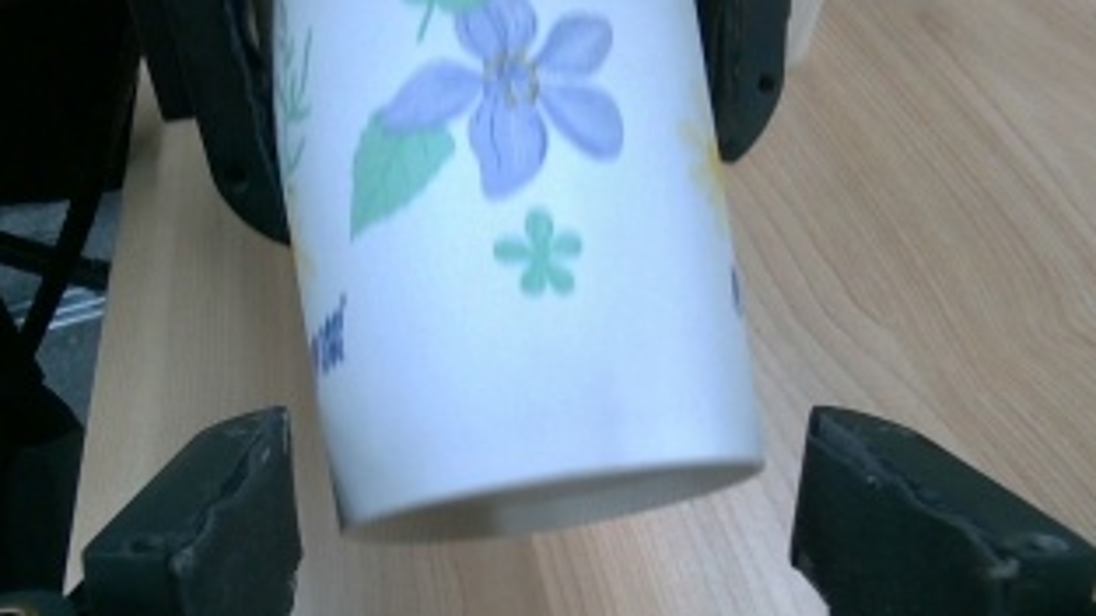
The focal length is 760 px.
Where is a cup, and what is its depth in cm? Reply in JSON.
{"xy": [498, 148], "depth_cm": 8.5}
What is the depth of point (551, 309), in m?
0.083
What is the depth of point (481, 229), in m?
0.084
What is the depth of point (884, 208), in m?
0.257
